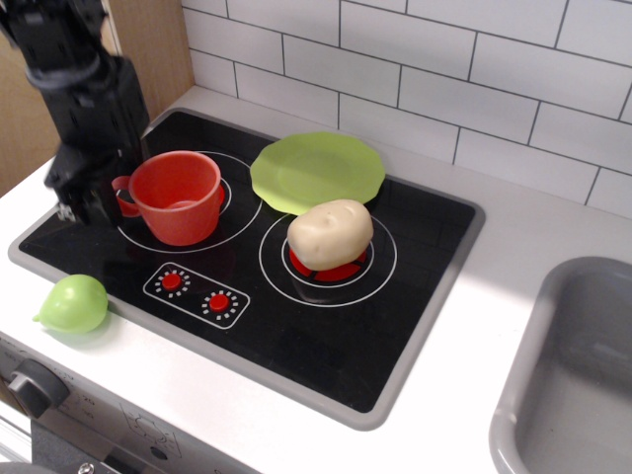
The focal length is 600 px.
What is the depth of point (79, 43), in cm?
31.9
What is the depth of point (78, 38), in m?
0.318
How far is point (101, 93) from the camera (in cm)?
32.4
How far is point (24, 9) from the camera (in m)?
0.302
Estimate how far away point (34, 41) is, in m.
0.307
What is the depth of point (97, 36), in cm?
32.5
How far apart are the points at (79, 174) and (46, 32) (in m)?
0.078
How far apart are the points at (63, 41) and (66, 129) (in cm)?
5.8
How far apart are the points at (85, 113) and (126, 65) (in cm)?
3.6
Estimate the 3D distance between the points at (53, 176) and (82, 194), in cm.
2.3
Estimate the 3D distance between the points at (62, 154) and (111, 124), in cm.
3.6
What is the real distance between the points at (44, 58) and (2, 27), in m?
0.024
